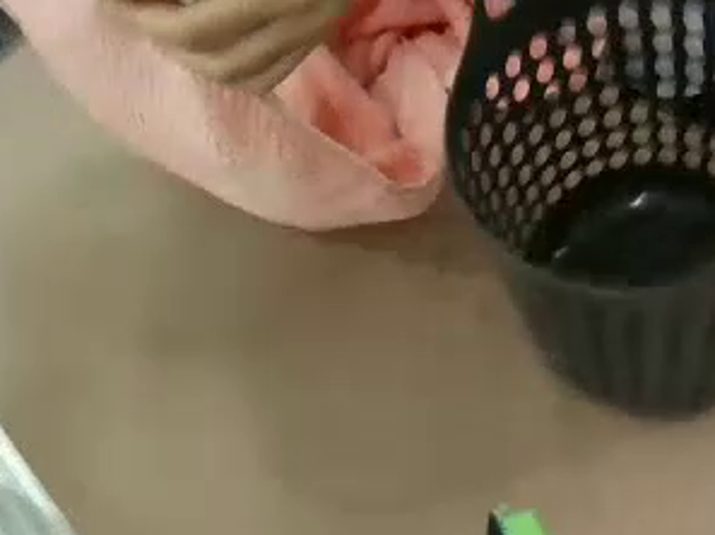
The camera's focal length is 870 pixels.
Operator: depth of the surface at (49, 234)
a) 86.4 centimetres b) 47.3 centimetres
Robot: a
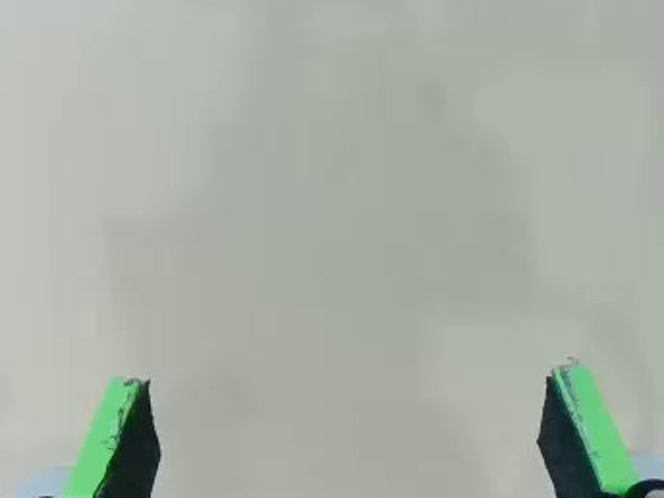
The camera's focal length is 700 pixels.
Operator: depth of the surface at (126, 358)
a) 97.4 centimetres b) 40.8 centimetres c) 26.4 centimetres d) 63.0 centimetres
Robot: c
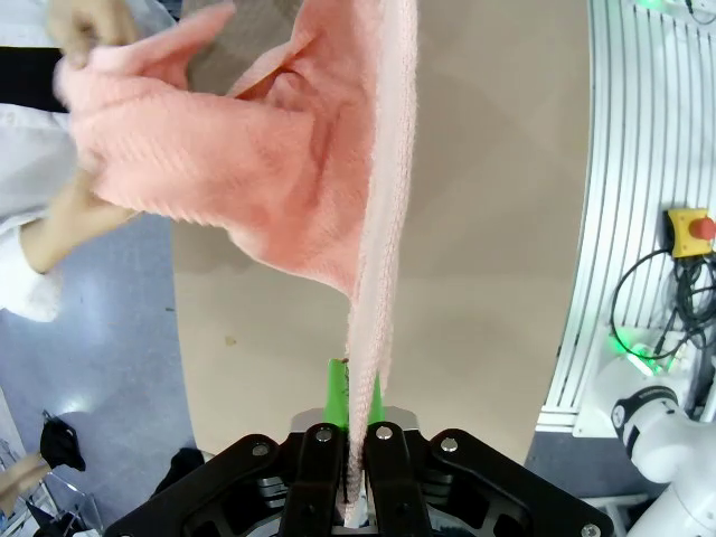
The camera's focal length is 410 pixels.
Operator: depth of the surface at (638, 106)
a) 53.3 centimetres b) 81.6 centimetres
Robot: a
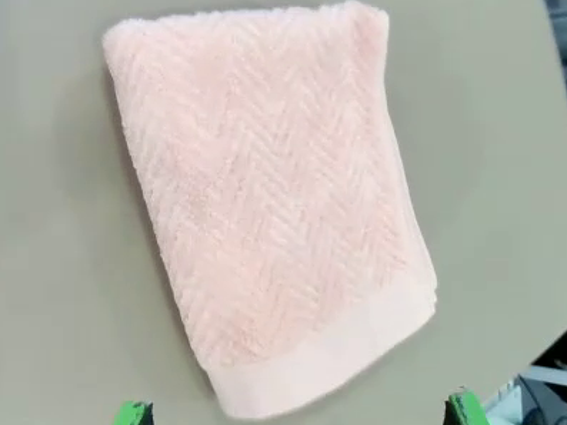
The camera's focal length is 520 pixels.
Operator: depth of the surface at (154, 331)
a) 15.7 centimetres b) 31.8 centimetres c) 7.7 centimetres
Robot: b
